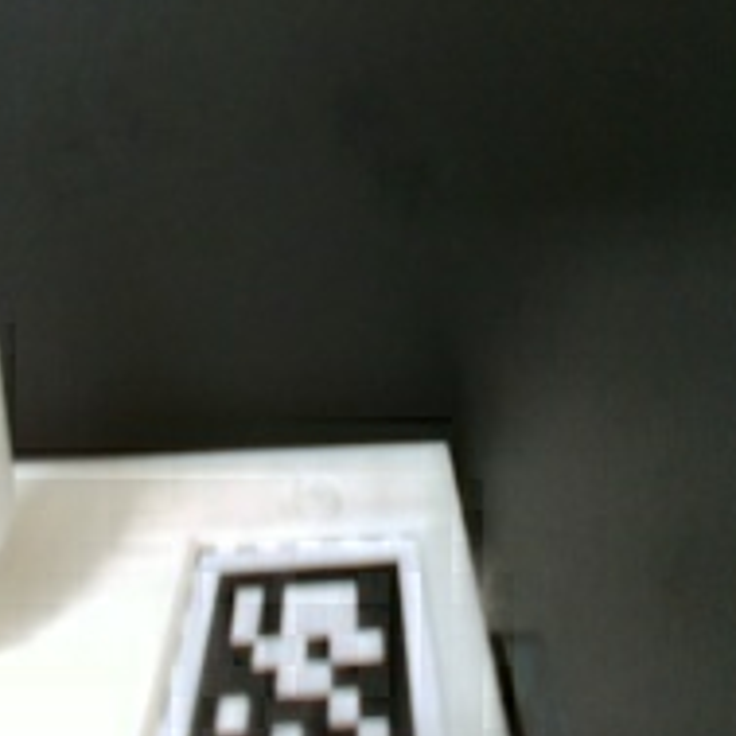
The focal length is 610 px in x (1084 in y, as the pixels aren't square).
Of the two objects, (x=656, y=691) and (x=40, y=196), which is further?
(x=656, y=691)

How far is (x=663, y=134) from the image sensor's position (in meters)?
0.083

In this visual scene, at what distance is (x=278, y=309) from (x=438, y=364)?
0.023 meters

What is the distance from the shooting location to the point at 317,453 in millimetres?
87

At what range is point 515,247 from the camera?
86mm

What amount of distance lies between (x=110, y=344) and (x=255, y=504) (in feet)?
0.086

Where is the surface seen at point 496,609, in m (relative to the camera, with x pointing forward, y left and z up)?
(0.097, -0.020, -0.021)

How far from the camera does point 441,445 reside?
9.0 cm

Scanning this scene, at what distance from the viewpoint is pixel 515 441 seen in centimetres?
9.2

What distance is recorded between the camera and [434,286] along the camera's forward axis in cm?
8.6

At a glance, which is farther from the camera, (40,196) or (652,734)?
(652,734)

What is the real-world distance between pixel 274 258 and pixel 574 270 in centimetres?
4.2

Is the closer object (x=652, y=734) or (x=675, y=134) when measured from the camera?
(x=675, y=134)

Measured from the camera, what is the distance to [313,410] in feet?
0.291

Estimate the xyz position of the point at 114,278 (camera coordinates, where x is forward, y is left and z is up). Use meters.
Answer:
(0.083, 0.034, 0.007)

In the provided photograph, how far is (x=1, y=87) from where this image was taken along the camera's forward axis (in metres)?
0.077

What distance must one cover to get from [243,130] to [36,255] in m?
0.029

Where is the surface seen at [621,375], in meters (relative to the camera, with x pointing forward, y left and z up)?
(0.091, -0.037, -0.001)

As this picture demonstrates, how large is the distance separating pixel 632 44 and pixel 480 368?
0.031 m

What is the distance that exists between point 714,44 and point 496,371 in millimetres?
37

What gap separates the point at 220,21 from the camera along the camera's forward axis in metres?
0.077
